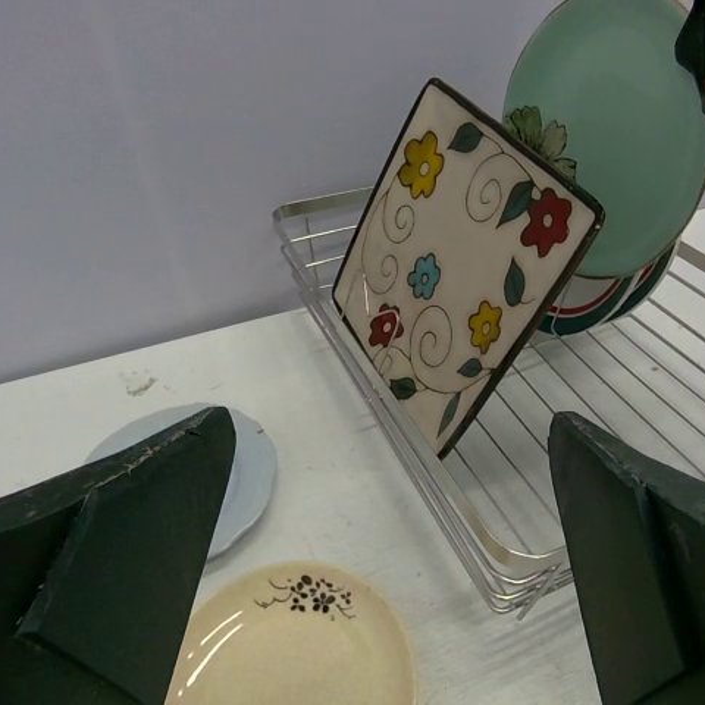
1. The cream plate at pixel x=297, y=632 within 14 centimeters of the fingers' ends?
no
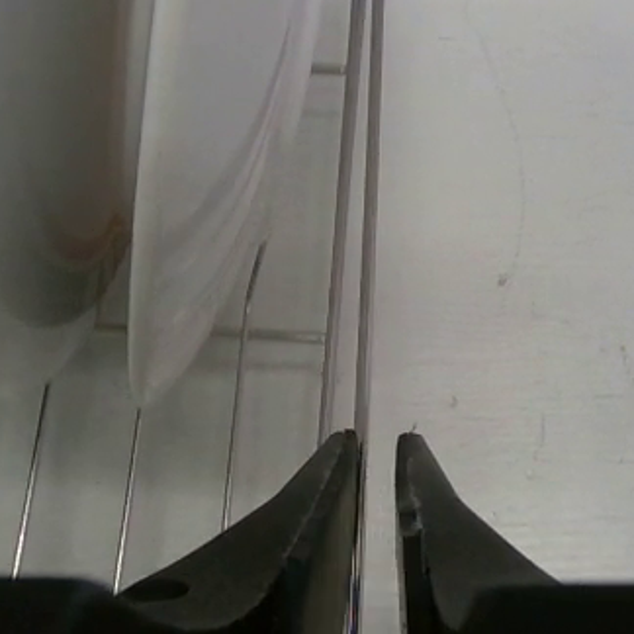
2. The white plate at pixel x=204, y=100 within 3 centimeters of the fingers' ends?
no
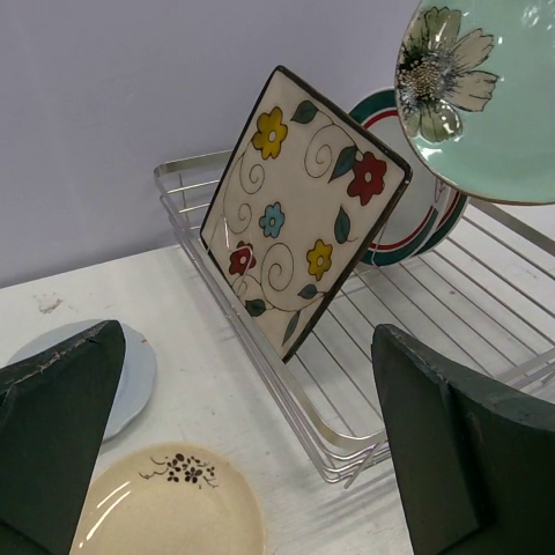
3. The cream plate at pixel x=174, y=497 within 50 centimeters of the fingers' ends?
yes
